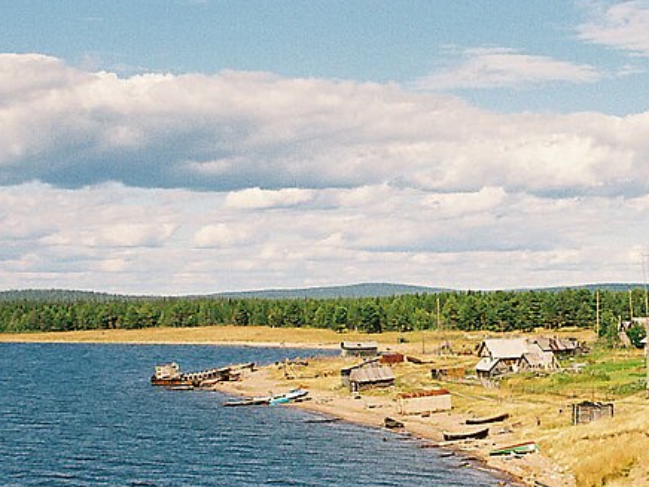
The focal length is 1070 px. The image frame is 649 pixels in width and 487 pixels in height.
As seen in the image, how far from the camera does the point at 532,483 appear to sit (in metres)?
72.0

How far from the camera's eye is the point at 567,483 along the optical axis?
7081 centimetres

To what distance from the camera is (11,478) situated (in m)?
81.0

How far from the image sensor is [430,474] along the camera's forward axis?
78435 millimetres

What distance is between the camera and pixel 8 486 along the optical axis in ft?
256
